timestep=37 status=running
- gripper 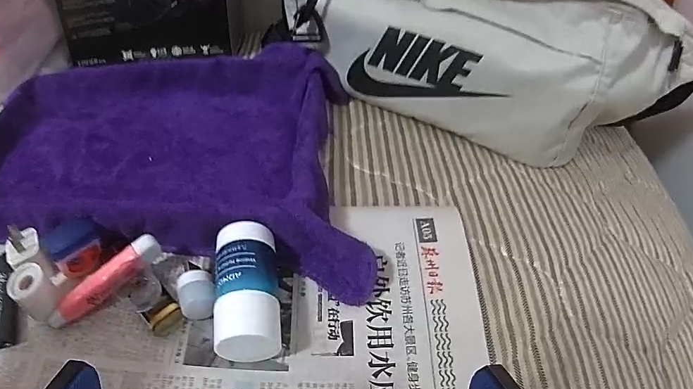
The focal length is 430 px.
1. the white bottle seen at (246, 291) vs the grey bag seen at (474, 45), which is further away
grey bag
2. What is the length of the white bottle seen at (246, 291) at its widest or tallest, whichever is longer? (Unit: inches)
3.2
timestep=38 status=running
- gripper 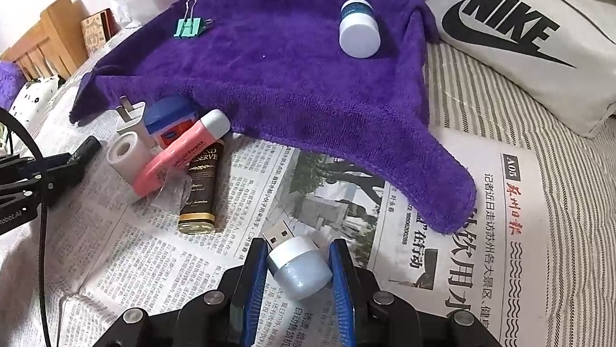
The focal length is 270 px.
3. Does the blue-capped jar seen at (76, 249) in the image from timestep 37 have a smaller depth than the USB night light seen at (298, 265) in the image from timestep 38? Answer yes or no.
no
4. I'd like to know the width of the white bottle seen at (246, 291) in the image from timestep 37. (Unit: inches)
1.4
